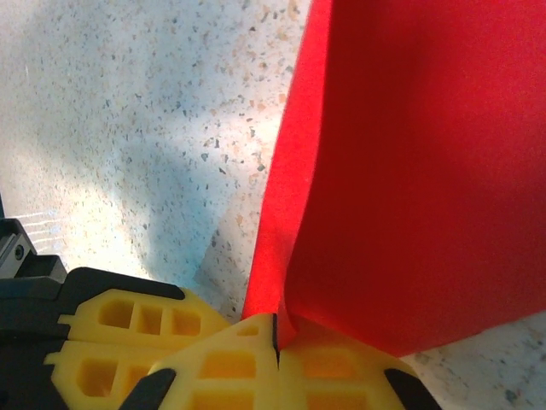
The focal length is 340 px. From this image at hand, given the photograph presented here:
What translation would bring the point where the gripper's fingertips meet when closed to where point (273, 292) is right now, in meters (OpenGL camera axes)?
(-0.002, 0.007, -0.015)

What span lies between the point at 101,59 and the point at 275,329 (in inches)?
7.18

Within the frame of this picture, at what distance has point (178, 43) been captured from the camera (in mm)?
131

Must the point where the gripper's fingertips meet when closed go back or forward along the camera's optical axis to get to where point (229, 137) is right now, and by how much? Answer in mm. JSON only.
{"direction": "forward", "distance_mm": 25}

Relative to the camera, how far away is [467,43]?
0.062m

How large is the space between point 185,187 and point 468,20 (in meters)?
0.114

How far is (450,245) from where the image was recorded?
2.74 inches

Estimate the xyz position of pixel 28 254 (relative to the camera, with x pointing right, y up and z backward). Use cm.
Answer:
(-10.5, -1.9, -14.1)

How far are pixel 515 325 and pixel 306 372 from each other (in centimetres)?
4.3

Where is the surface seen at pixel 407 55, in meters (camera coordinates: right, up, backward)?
(0.027, 0.032, -0.068)

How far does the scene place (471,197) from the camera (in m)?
0.066

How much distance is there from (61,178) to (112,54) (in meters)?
0.153

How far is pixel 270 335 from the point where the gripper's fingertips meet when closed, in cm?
1.7

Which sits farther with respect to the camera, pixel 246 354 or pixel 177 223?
pixel 177 223

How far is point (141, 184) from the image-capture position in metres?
0.174

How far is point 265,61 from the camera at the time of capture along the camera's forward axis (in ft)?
0.331

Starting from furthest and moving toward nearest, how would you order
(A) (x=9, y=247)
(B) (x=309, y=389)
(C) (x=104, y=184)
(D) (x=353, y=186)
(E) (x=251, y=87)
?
(C) (x=104, y=184) → (A) (x=9, y=247) → (E) (x=251, y=87) → (D) (x=353, y=186) → (B) (x=309, y=389)

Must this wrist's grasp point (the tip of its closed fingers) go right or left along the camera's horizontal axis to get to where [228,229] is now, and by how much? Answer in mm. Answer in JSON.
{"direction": "left", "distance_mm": 19}

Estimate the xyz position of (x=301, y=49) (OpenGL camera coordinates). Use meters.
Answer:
(0.007, 0.042, -0.089)

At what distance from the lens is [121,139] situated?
0.602 feet

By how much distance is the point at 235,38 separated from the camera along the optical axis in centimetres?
10.8

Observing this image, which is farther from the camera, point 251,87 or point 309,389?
point 251,87

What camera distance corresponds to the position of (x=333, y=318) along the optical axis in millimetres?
89

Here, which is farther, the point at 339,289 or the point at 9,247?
the point at 9,247

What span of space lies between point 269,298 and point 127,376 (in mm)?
47

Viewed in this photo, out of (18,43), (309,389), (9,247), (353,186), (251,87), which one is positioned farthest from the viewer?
(18,43)

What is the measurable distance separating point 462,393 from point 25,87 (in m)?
0.413
